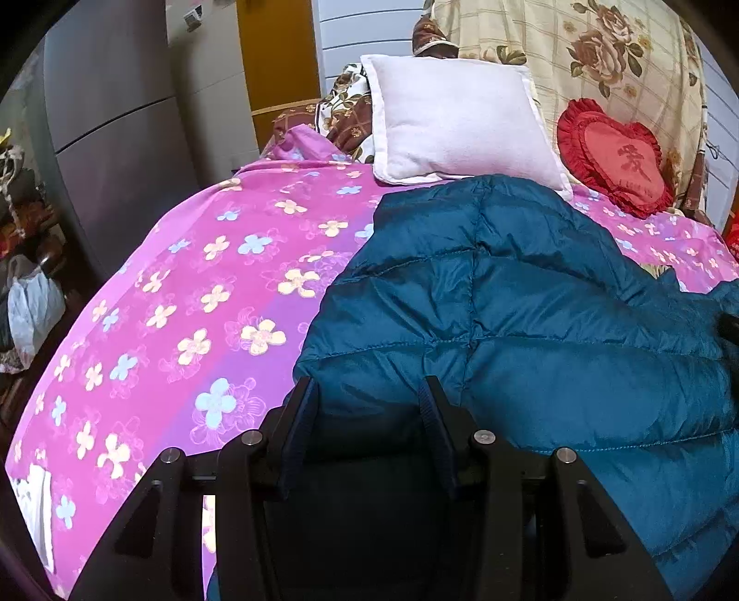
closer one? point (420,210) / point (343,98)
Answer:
point (420,210)
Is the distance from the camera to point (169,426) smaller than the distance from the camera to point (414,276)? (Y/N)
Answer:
N
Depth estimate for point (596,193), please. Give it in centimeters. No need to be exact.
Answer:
about 51 cm
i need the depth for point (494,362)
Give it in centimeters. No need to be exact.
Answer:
about 12 cm
